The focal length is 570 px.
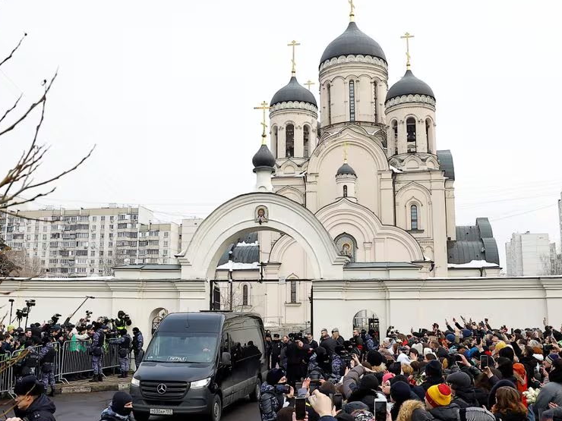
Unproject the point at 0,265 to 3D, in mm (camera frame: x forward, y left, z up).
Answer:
(5208, 2630, -512)

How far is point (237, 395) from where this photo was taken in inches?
495

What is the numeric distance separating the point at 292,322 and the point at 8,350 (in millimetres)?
24286

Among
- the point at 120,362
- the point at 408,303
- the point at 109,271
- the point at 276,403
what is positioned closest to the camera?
the point at 276,403

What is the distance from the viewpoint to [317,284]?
2173 centimetres

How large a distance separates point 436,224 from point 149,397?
101 feet

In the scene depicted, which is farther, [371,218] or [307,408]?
[371,218]

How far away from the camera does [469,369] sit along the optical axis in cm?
833

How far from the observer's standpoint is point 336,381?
40.7 ft

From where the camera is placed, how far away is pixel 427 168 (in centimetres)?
3969

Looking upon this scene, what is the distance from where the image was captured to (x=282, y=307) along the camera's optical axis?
3673 centimetres

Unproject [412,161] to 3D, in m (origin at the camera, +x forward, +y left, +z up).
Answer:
(39.96, -9.11, 3.36)

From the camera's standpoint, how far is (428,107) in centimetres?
4161

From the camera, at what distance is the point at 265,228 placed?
22.5m

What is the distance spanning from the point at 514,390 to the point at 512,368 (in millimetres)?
2198

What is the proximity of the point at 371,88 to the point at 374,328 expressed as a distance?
24121 millimetres

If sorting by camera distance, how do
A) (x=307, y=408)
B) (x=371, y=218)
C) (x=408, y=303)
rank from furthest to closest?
1. (x=371, y=218)
2. (x=408, y=303)
3. (x=307, y=408)

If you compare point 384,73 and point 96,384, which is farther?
point 384,73

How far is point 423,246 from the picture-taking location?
37.9m

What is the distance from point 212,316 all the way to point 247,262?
32.1 metres

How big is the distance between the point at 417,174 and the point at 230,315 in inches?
1146

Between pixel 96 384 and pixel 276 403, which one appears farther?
pixel 96 384

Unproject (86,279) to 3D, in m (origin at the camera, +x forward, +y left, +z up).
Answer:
(23.82, 8.32, -2.95)
